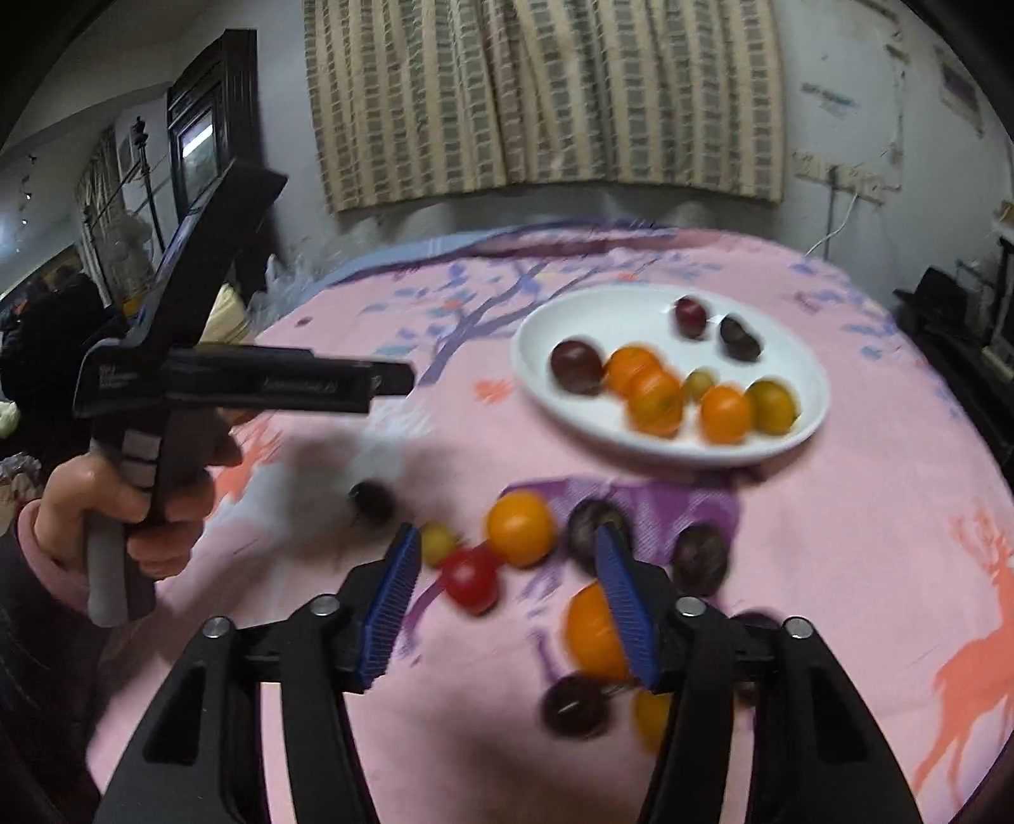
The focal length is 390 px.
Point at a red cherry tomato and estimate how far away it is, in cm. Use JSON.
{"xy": [469, 582], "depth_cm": 16.3}
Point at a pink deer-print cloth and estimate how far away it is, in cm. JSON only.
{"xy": [442, 733], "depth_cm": 12.5}
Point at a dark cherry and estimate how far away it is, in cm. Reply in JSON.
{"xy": [575, 705], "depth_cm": 11.1}
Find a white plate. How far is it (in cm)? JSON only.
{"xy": [610, 319], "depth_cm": 36.7}
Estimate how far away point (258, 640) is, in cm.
6.5
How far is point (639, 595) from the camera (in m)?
0.08
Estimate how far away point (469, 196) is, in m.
1.07
